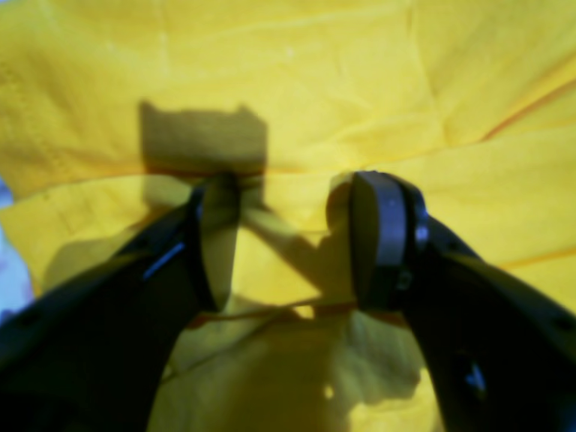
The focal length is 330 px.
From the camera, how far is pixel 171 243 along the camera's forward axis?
0.084 metres

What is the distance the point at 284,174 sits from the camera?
0.360 ft

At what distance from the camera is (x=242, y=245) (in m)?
0.112

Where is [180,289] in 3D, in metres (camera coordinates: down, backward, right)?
(0.019, -0.087, -0.028)

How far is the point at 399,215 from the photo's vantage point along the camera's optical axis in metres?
0.082

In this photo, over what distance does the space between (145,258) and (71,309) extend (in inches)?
0.77

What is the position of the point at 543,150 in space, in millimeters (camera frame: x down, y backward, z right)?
(-24, -113, 93)

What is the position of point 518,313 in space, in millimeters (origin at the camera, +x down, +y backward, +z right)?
(18, -57, 42)

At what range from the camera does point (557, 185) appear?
11.4 cm

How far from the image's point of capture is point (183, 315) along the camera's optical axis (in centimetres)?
8.8

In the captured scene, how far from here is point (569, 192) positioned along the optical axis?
114 millimetres

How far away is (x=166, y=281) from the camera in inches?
3.20

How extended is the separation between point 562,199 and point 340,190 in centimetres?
8.3

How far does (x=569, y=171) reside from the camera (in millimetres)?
113
